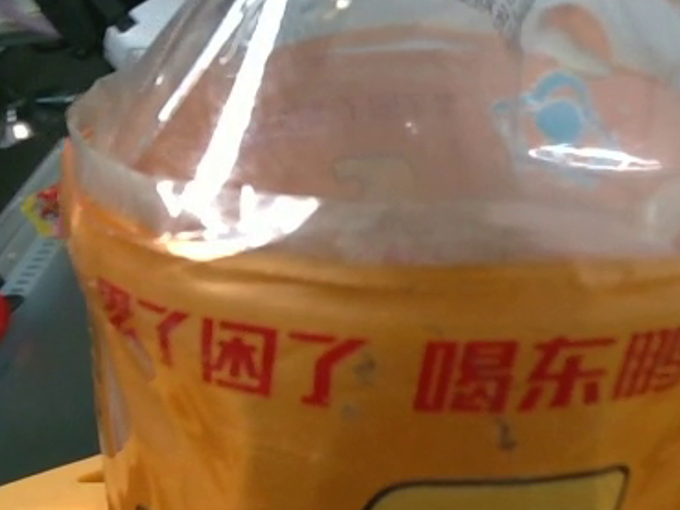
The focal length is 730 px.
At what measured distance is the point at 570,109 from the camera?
5.6 cm

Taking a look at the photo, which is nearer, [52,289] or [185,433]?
[185,433]

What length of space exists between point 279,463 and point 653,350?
0.027 metres

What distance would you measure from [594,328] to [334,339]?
0.018 metres

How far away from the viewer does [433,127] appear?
55 mm

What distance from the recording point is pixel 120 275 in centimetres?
5.5

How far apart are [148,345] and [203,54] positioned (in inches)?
0.96

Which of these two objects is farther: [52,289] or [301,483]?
[52,289]

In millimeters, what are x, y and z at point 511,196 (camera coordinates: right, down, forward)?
(12, -4, 52)

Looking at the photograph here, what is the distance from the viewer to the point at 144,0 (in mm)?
442

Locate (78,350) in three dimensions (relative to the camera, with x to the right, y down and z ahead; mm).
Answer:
(-240, 87, 699)

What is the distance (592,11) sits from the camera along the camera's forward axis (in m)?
0.058

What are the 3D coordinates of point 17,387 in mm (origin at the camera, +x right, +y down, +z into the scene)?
(-291, 119, 693)

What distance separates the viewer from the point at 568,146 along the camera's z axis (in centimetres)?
5.4

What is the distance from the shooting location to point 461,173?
5.3 cm

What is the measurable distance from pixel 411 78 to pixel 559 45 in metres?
0.013

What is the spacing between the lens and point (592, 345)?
0.049 m

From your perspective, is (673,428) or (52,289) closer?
(673,428)

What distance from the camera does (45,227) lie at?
0.825 metres

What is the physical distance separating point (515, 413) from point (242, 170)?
26 mm
